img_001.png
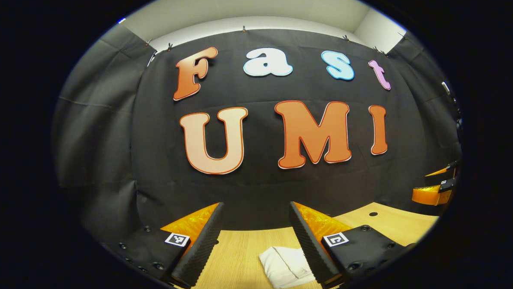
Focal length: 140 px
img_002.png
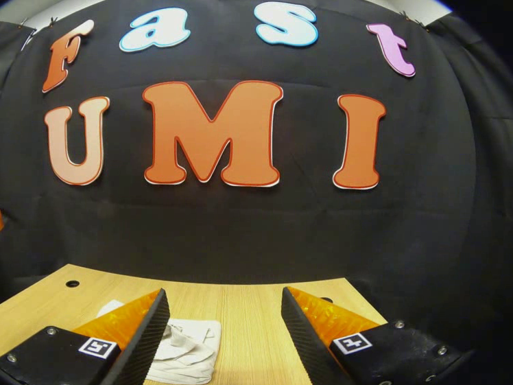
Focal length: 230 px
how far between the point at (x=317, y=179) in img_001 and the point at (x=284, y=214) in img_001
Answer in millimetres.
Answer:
246
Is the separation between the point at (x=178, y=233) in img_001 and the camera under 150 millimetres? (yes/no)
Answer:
Yes.
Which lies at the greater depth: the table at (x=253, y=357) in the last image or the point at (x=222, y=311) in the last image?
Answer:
point at (x=222, y=311) in the last image
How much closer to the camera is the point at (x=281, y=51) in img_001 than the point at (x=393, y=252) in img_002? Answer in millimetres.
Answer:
117
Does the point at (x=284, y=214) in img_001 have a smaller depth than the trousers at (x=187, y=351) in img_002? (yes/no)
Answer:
No.
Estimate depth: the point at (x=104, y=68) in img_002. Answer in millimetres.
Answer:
427
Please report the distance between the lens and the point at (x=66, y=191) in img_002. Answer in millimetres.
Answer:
517
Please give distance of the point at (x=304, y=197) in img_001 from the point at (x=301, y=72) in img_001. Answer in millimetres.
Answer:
657
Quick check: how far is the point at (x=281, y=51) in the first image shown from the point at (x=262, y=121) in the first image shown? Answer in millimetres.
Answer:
458
